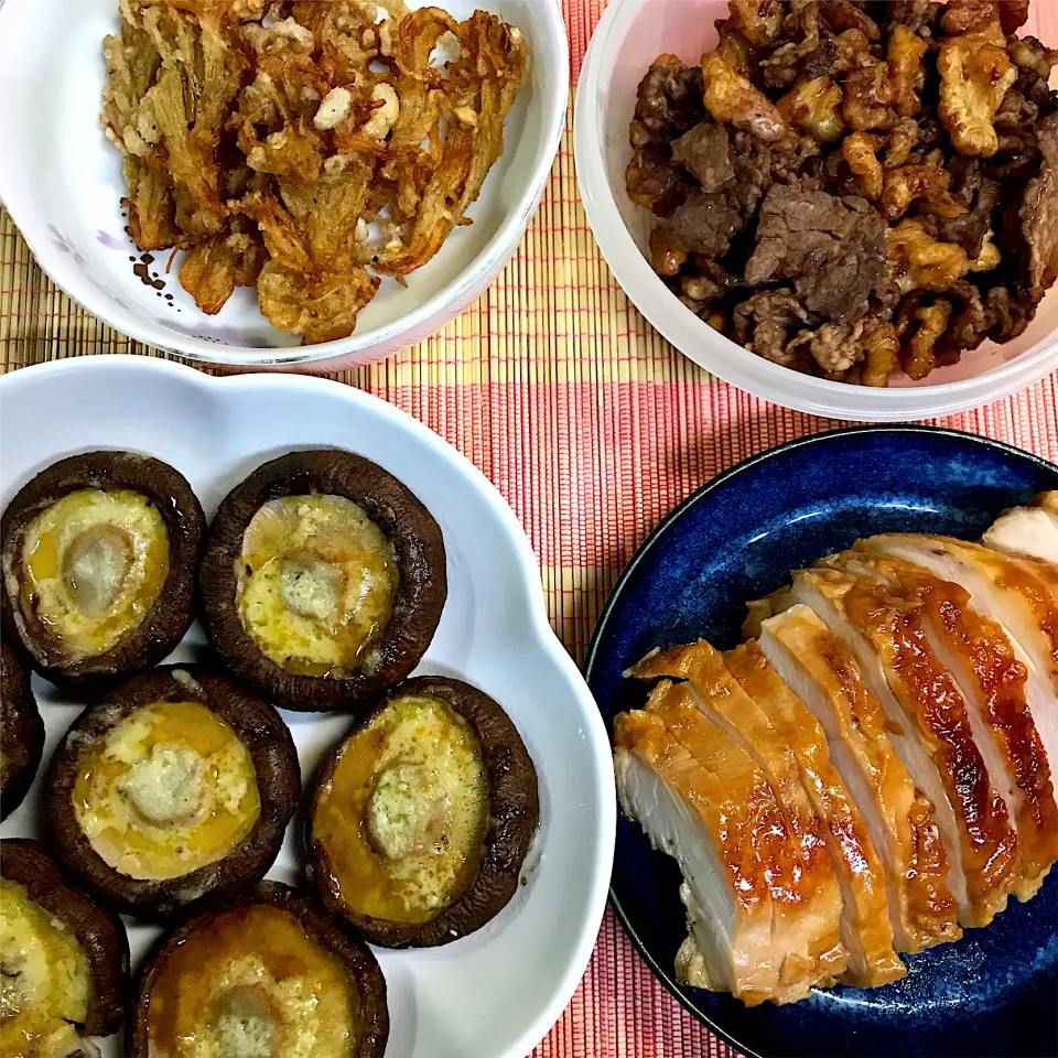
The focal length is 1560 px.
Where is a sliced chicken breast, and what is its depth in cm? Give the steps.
Location: (833, 817)
Opposite edges: (751, 641), (893, 979)
Size in pixels = √((893 − 751)² + (979 − 641)²) = 367 px
Physical size ≈ 7.8 cm
Depth = focal length × physical size / size in pixels = 1560 × 7.8 / 367 = 33.2 cm
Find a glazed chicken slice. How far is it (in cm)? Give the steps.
Location: (922, 731)
Opposite edges: (843, 572), (1005, 906)
Size in pixels = √((1005 − 843)² + (906 − 572)²) = 371 px
Physical size ≈ 8.0 cm
Depth = focal length × physical size / size in pixels = 1560 × 8.0 / 371 = 33.6 cm
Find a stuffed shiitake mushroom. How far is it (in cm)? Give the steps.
Location: (423, 816)
Opposite edges: (381, 943), (470, 686)
Size in pixels = √((470 − 381)² + (943 − 686)²) = 272 px
Physical size ≈ 5.7 cm
Depth = focal length × physical size / size in pixels = 1560 × 5.7 / 272 = 32.7 cm
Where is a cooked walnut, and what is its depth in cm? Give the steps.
Location: (973, 89)
Opposite edges: (970, 157), (976, 33)
Size in pixels = √((976 − 970)² + (157 − 33)²) = 124 px
Physical size ≈ 2.9 cm
Depth = focal length × physical size / size in pixels = 1560 × 2.9 / 124 = 36.5 cm
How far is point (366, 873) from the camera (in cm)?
32.8
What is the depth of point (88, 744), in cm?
32.6
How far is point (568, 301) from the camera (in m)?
0.390
